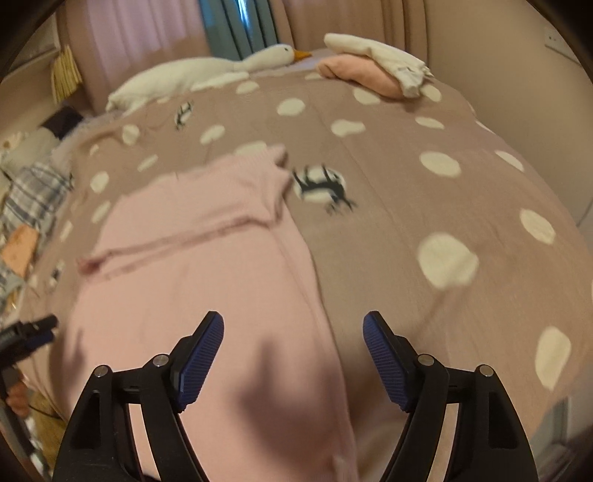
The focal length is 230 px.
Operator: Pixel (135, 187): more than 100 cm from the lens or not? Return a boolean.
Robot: false
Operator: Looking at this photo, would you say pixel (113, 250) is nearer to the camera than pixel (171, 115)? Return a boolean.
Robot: true
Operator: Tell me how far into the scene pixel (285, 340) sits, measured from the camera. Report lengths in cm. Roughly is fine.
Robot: 18 cm
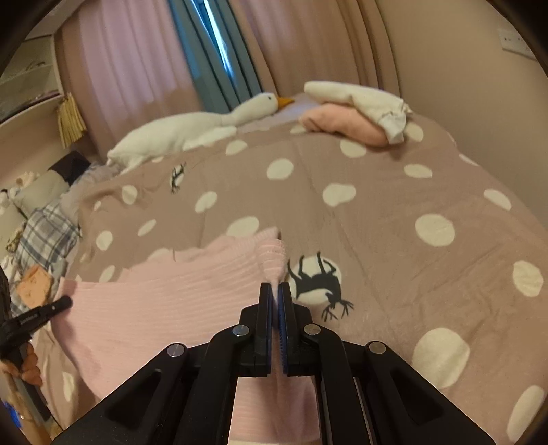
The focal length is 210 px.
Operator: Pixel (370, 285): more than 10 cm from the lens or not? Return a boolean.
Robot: true
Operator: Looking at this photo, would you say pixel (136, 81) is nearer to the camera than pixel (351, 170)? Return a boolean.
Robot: false
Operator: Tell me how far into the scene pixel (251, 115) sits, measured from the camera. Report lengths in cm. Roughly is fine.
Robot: 85 cm
